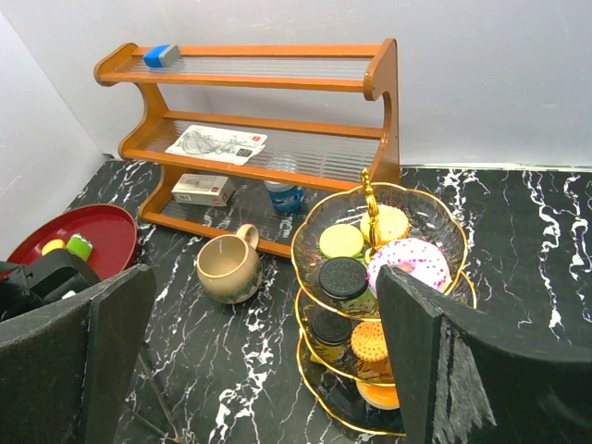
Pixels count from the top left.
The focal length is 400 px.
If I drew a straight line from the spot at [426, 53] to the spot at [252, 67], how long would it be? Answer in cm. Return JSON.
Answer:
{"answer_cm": 28.8}
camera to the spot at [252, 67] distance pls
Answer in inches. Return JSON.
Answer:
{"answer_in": 23.0}
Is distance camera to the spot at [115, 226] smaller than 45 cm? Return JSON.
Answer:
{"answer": false}
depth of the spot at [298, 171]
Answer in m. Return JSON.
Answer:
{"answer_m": 0.616}
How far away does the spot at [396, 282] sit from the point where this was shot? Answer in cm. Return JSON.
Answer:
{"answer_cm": 12.7}
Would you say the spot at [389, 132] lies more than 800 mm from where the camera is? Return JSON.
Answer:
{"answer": false}
